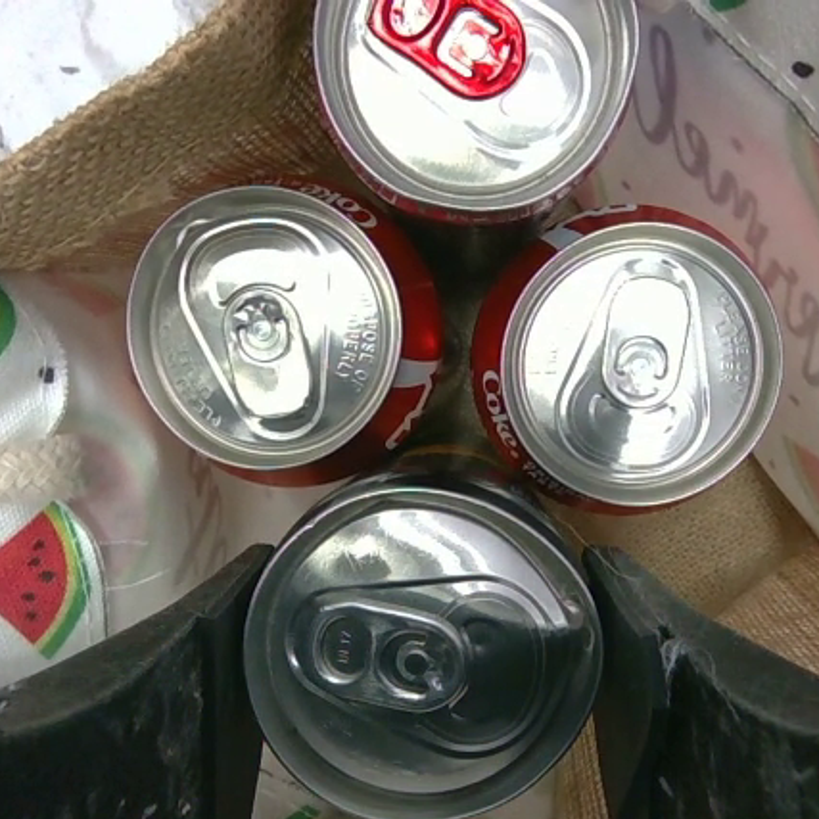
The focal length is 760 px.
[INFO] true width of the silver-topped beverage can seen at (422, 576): 2.1 inches
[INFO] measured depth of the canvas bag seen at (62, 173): 4.8 inches
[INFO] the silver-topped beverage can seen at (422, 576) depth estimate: 4.6 inches
